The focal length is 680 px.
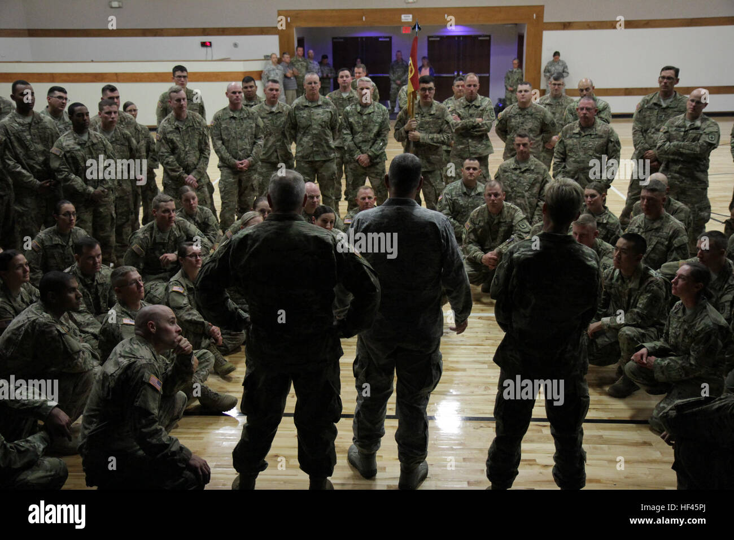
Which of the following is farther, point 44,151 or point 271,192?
point 44,151

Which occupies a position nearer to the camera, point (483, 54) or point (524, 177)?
point (524, 177)

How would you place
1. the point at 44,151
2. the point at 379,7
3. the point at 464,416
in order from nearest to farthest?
1. the point at 464,416
2. the point at 44,151
3. the point at 379,7

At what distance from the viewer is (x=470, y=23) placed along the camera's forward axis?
16812 mm

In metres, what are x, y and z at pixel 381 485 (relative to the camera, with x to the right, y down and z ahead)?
(0.08, 1.17, 3.67)

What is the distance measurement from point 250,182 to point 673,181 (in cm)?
468

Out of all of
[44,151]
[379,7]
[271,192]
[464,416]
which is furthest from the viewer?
[379,7]

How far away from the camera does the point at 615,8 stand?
1680 centimetres

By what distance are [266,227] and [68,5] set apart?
17121mm

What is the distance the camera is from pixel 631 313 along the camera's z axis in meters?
4.70

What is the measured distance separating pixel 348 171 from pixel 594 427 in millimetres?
4967

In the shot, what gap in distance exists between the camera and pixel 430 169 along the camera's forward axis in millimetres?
8117

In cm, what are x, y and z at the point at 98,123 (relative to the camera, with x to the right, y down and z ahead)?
(-301, -164, 759)

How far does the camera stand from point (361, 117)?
8.03 metres

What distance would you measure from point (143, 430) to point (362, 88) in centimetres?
593

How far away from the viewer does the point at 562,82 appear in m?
9.33

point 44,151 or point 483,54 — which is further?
point 483,54

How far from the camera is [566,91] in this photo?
56.5 feet

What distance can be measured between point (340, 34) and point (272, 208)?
680 inches

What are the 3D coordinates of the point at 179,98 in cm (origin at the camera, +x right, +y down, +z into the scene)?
(-203, -185, 732)

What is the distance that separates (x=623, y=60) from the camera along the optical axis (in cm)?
1720

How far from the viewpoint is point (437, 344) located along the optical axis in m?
3.37

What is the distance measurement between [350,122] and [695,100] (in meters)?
3.72
